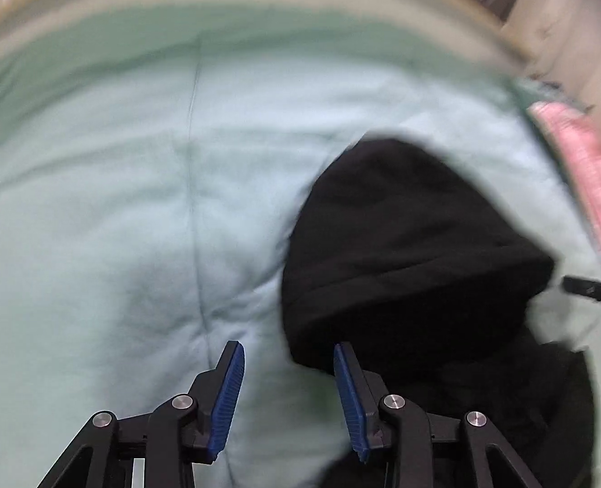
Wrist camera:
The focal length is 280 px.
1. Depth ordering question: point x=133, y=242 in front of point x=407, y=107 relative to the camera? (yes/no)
Yes
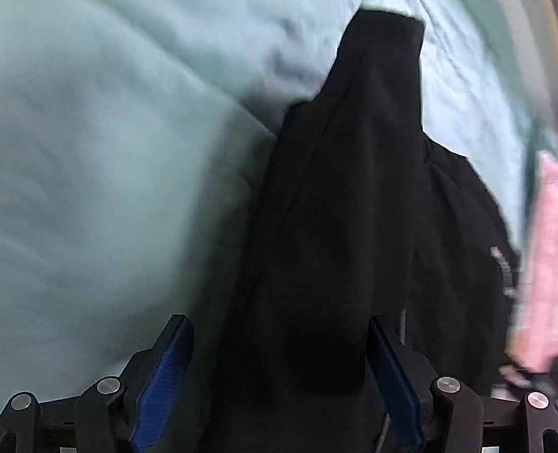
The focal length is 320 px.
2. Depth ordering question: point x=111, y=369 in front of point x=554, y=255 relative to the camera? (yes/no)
Yes
